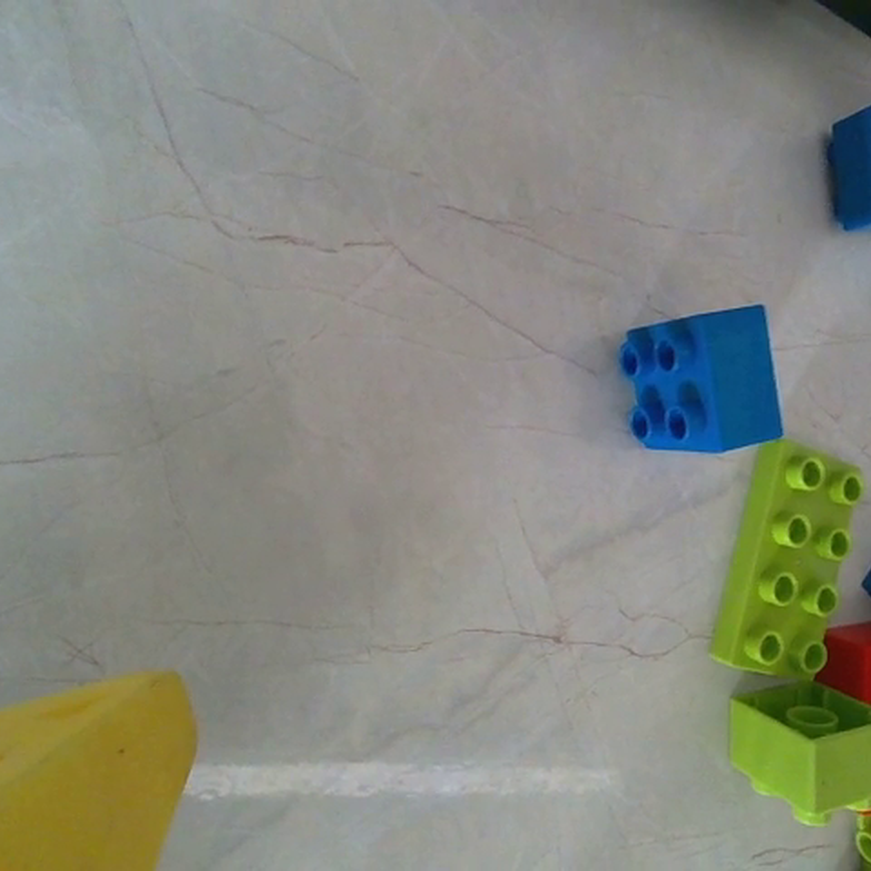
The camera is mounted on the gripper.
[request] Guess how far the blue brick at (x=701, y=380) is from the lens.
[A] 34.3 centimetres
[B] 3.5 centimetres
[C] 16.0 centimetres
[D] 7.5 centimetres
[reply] C
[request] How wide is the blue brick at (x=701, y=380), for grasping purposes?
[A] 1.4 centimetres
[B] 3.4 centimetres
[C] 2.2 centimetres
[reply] B
